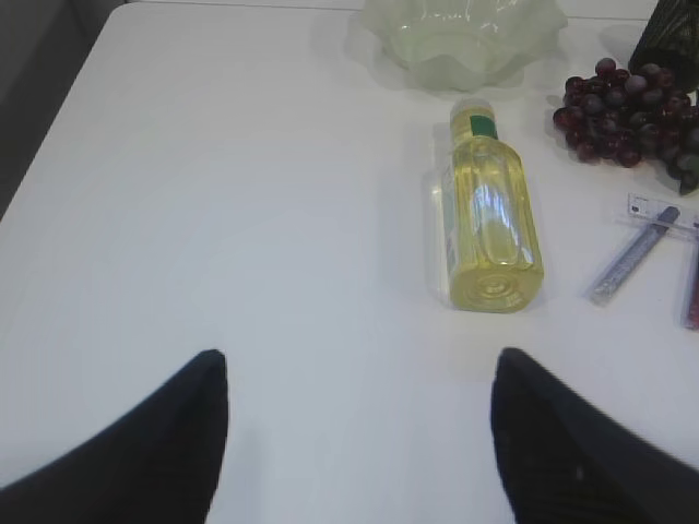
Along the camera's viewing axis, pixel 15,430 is 34.0cm out.
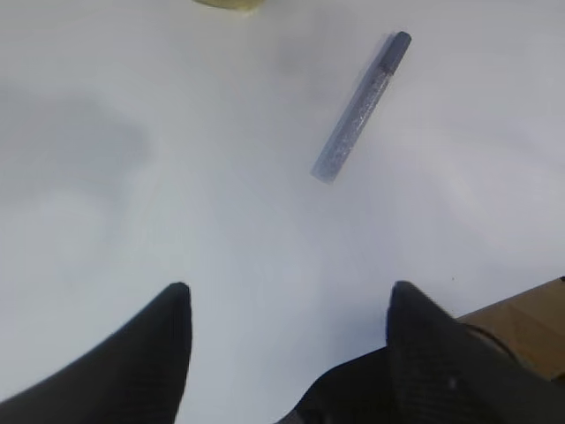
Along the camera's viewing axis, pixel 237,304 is 32.3cm out.
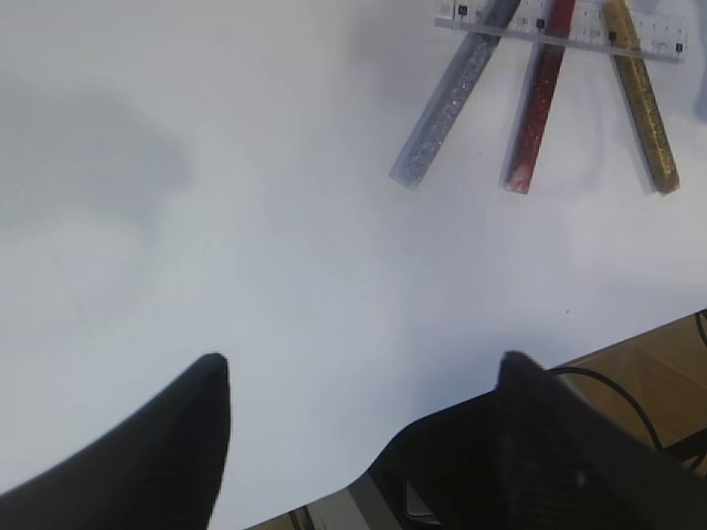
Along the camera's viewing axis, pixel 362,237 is 32.3cm out.
